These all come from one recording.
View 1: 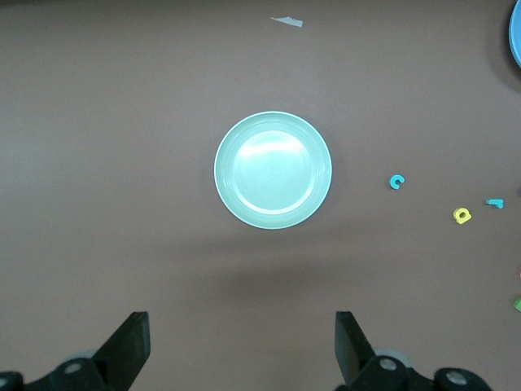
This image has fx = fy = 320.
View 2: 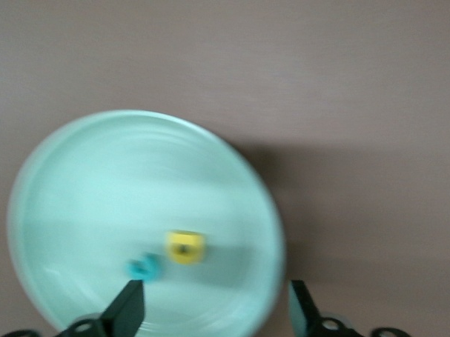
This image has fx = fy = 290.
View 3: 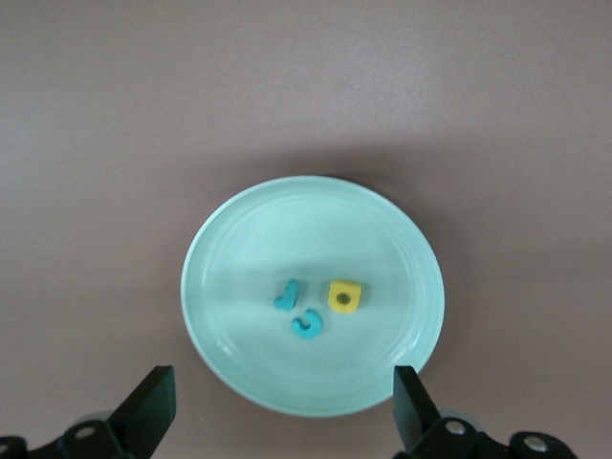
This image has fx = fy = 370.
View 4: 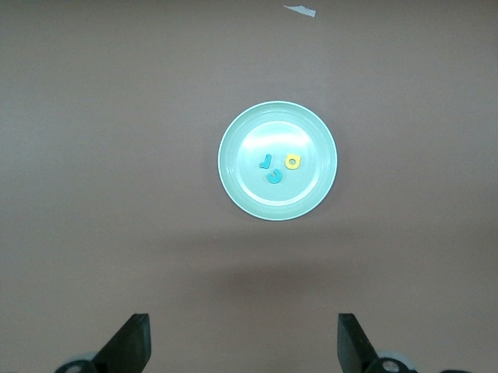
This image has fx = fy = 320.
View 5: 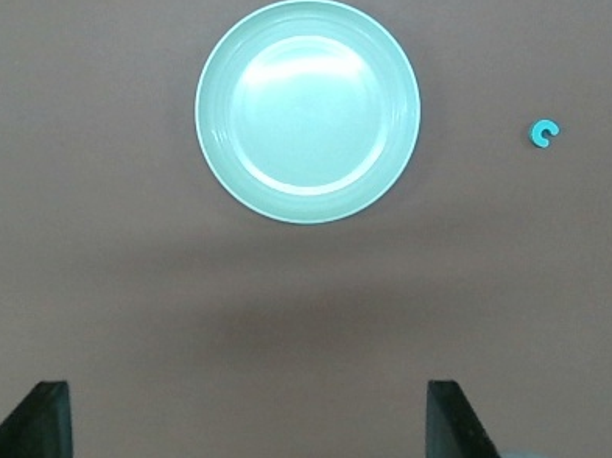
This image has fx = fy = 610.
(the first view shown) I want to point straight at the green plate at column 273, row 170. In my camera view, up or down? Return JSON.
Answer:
{"estimate": "up"}
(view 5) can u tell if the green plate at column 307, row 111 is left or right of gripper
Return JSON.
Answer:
{"estimate": "right"}
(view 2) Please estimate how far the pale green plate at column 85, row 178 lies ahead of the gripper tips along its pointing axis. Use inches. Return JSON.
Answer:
{"estimate_in": 2.4}
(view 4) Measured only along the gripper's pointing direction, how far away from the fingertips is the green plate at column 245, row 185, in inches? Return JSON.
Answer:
{"estimate_in": 15.5}
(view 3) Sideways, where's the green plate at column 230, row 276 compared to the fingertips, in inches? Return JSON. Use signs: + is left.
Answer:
{"left_in": 2.1}
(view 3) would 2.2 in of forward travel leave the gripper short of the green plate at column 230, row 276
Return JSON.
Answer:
{"estimate": true}
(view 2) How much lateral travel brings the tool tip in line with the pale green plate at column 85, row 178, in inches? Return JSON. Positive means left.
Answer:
{"left_in": 4.1}
